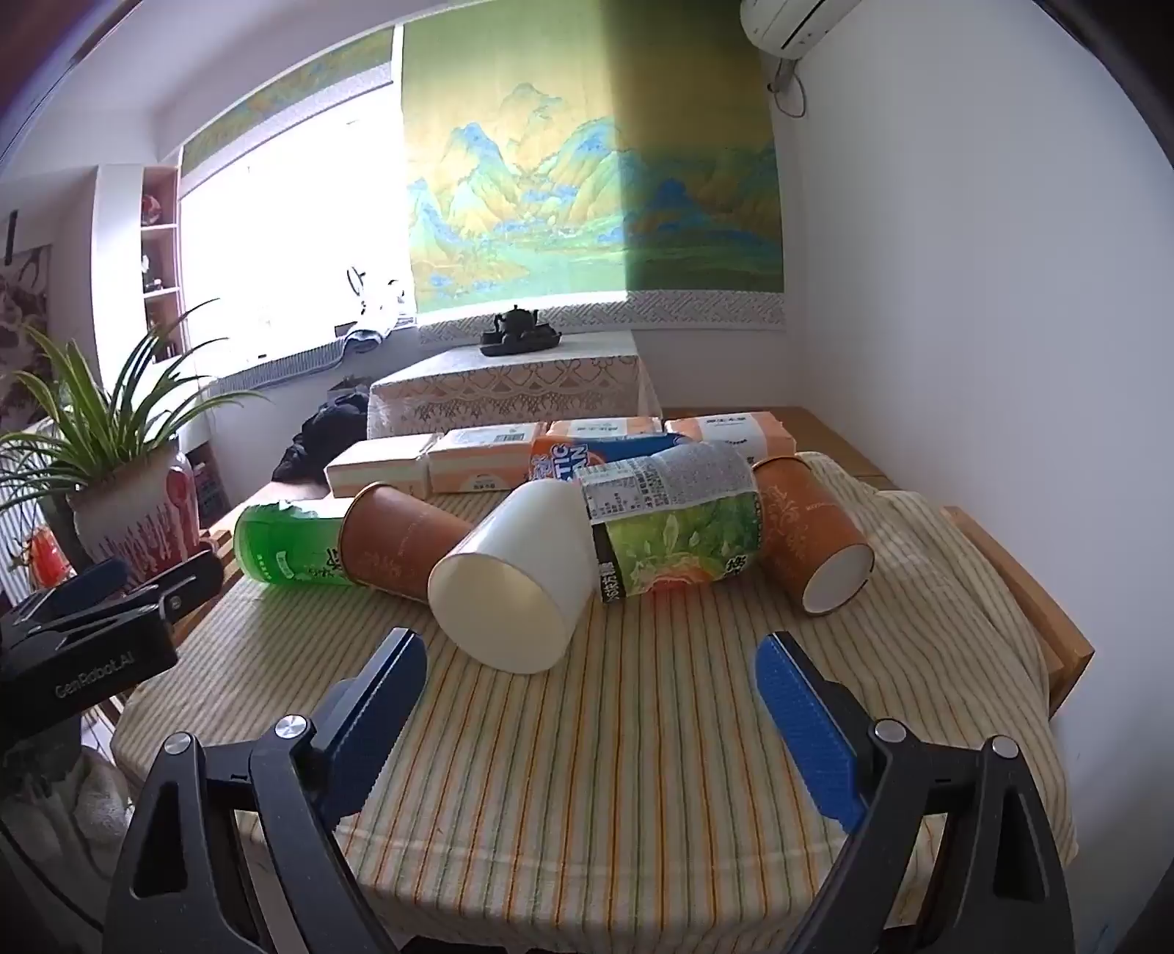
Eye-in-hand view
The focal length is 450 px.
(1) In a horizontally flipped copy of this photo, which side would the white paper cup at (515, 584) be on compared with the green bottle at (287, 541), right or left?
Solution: left
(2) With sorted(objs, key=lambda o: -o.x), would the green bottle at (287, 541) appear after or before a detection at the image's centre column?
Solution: after
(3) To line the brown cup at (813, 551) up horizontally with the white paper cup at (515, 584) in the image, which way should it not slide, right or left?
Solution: right
